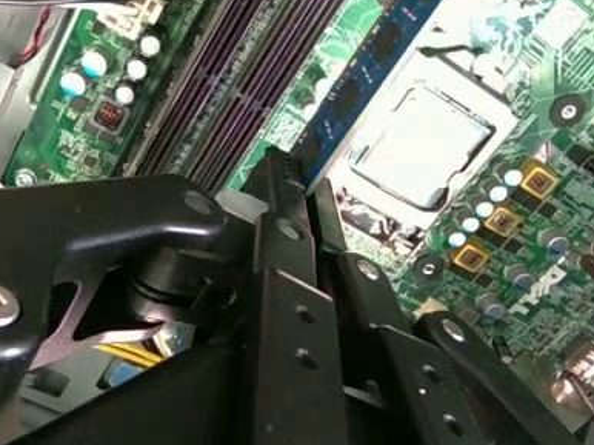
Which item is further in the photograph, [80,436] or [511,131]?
[511,131]

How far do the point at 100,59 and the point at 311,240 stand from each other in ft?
0.326

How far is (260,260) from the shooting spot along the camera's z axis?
110 mm

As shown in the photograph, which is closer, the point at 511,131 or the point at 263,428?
the point at 263,428

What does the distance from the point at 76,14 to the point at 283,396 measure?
152 mm

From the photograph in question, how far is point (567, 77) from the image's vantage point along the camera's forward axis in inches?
8.26

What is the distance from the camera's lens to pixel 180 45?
18.3 centimetres

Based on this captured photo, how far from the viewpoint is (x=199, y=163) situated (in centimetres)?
20.8

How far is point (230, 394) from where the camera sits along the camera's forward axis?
83 millimetres

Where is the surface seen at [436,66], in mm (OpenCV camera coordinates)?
(44, -50, 200)

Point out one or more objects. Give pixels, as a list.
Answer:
- blue-green ram stick (380, 34)

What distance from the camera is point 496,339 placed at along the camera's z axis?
0.264m

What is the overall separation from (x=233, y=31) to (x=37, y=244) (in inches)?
4.76

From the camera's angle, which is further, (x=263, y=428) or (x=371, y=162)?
(x=371, y=162)

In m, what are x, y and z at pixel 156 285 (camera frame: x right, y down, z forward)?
(-0.026, 0.012, 0.109)

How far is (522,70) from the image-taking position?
207mm

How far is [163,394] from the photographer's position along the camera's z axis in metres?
0.077

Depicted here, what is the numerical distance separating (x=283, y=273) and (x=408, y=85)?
11.3 cm
